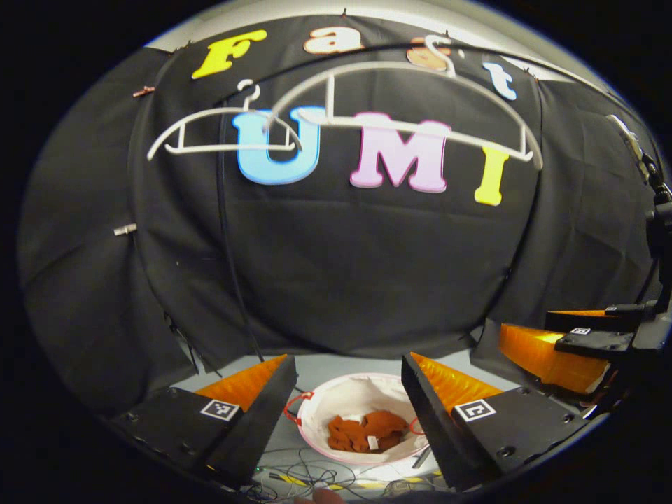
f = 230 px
Q: Let me know the depth of the surface at (353, 89).
(a) 0.55 meters (b) 0.25 meters
A: a
Q: How far from the camera would you say the surface at (211, 232) is?
(a) 1.27 meters (b) 0.75 meters (c) 2.13 meters (d) 3.60 meters
A: b
Q: what depth is the surface at (215, 183) at
(a) 0.66 meters (b) 1.31 meters
A: a
Q: What is the distance between the camera and the surface at (377, 369)?
(a) 1.04 meters (b) 0.69 meters
A: a
Q: distance from the surface at (355, 330) to the surface at (211, 232)?
(a) 0.22 meters (b) 1.52 meters (c) 0.42 meters (d) 0.80 meters
A: d
Q: what is distance between the surface at (377, 369) and the surface at (353, 89)
(a) 1.43 meters (b) 1.01 meters
A: a
Q: Compute the depth of the surface at (224, 353) in camera coordinates.
(a) 0.53 meters (b) 1.05 meters
A: b
